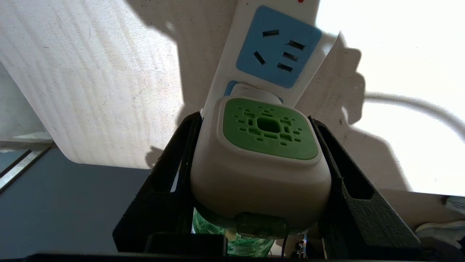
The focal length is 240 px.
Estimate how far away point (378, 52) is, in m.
0.136
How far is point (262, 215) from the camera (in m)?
0.075
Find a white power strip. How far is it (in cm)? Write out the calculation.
Pixel: (257, 52)
Endpoints: (225, 43), (315, 73)
Span in the image = √((315 − 225)² + (73 − 43)²) = 95 px
True span ≈ 5.2 cm
Depth = focal length × true span ÷ span in the image = 240 × 5.2 ÷ 95 = 13.1 cm
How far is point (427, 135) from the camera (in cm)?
17.0
